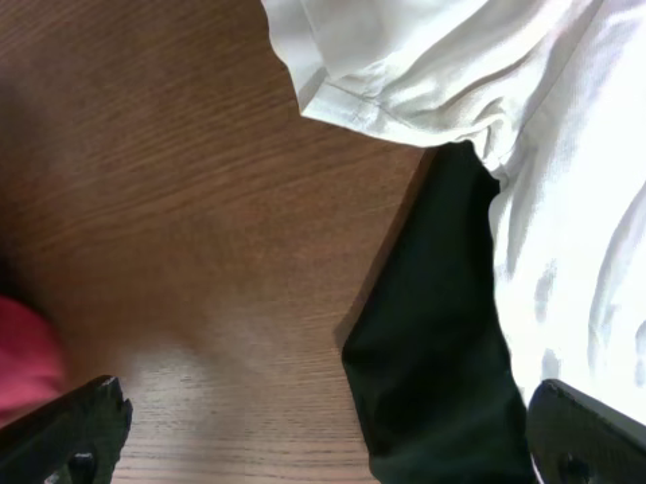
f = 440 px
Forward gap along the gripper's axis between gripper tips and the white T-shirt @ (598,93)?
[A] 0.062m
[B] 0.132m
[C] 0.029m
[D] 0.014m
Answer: A
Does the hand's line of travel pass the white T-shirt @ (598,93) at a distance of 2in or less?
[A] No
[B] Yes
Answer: A
